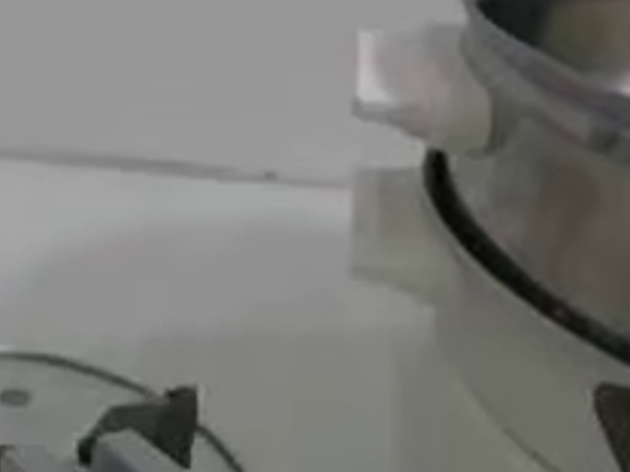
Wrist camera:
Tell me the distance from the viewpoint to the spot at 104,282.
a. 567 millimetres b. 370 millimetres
a
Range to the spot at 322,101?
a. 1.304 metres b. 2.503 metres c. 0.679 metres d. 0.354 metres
c
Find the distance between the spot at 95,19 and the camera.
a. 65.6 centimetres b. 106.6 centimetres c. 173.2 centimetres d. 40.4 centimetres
a
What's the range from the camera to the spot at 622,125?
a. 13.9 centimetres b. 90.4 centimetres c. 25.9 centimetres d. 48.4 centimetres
c
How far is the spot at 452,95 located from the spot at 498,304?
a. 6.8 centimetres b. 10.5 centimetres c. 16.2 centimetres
a
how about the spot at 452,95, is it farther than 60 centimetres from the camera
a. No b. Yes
a
